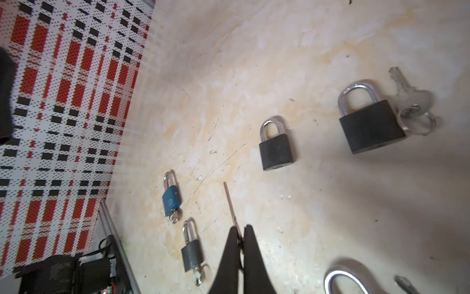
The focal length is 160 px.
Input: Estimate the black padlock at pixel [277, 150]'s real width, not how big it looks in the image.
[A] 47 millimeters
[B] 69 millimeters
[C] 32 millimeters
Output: [C]
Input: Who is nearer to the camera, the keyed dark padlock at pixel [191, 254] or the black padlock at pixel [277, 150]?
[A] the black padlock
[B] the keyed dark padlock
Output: [A]
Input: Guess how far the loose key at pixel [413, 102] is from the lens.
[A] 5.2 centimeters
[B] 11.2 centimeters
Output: [B]
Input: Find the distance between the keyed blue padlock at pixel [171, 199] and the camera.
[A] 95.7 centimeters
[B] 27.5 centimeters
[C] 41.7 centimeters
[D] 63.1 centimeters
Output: [B]
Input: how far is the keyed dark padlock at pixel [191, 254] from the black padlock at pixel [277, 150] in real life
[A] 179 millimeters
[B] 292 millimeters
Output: [A]
